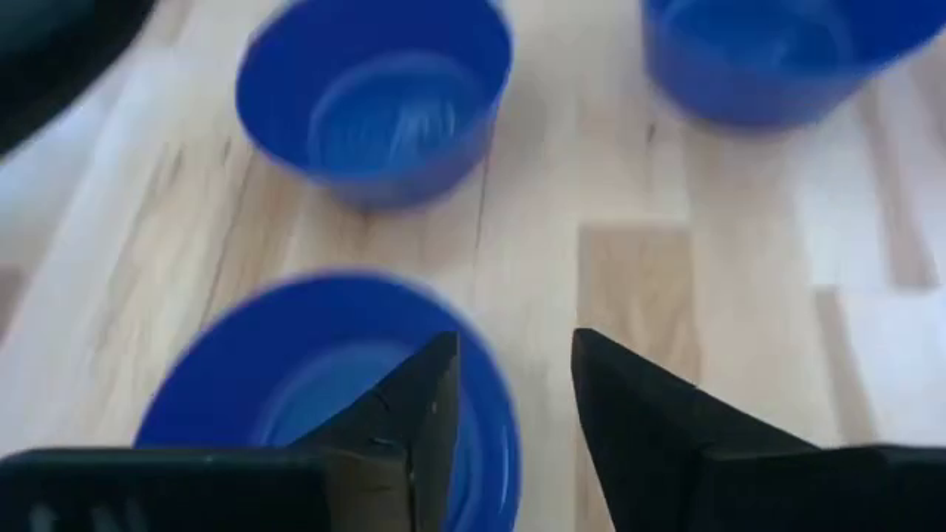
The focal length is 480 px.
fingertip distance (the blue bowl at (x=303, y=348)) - 0.116 m
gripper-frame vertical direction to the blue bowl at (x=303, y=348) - down
